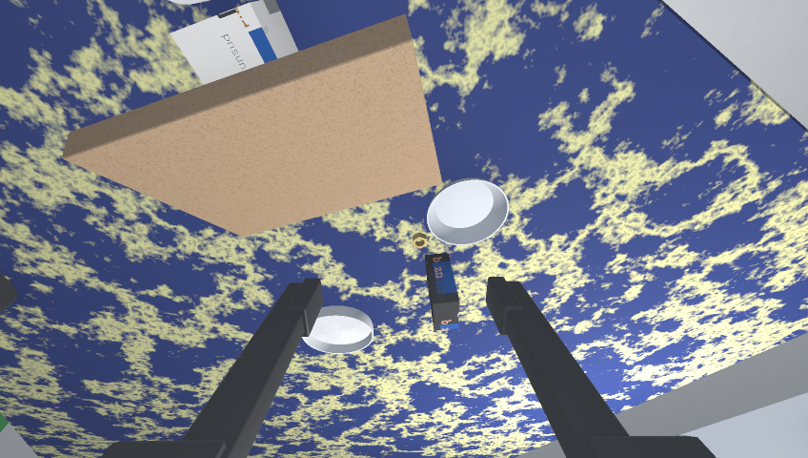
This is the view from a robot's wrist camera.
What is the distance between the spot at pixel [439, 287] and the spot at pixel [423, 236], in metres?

0.048 m

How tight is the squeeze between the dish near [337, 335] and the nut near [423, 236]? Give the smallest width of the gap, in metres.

0.119 m

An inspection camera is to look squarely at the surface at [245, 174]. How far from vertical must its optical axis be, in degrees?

29°

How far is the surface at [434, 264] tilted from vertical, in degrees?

0°

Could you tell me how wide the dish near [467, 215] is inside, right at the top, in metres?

0.065 m

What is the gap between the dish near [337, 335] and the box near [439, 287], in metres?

0.086 m

